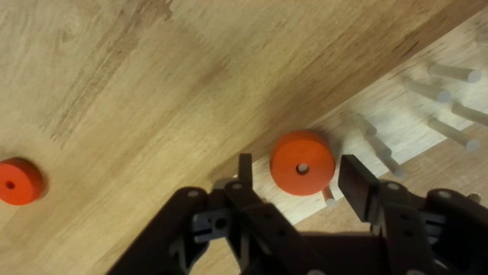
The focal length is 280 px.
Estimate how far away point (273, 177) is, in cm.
16.9
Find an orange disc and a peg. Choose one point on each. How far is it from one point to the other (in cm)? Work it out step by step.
Orange disc: pixel (302, 163), depth ≈ 16.5 cm
Peg: pixel (434, 93), depth ≈ 15.5 cm
Difference in the image plane ≈ 8.1 cm
Depth difference = 16.5 - 15.5 = 1.0 cm
Total distance = sqrt(difference in the image plane^2 + depth difference^2) = sqrt(8.1^2 + 1.0^2) = 8.2 cm
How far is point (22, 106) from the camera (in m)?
0.199
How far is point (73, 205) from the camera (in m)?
0.222
